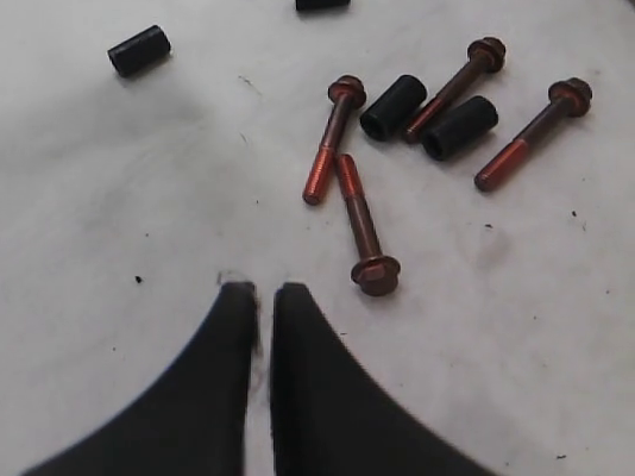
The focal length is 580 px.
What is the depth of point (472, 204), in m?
0.265
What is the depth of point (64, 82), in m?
0.356
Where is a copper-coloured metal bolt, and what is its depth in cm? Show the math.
Location: (570, 95)
Endpoints: (475, 177), (586, 84)
Size in the image = √((586 − 475)² + (177 − 84)²) = 145 px
Real size ≈ 7.2 cm
Distance from the camera = focal length × real size ÷ size in the image = 580 × 7.2 ÷ 145 = 28.8 cm
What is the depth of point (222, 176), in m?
0.294
